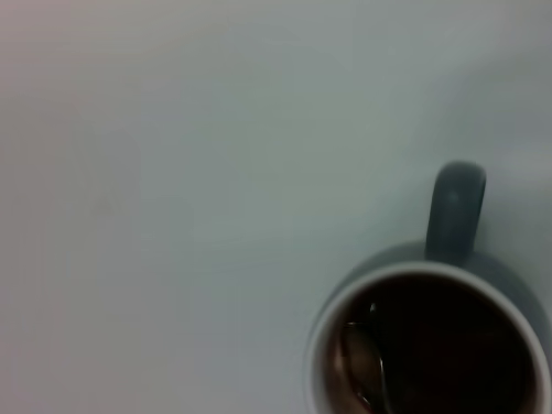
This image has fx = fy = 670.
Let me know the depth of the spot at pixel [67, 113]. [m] 0.354 m
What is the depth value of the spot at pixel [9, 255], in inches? 14.2 in
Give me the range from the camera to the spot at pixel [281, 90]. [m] 0.321 m
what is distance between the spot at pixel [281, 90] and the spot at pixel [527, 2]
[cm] 11.4 cm
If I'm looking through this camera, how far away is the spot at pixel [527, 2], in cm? 29.0 cm
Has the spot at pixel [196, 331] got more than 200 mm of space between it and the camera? yes
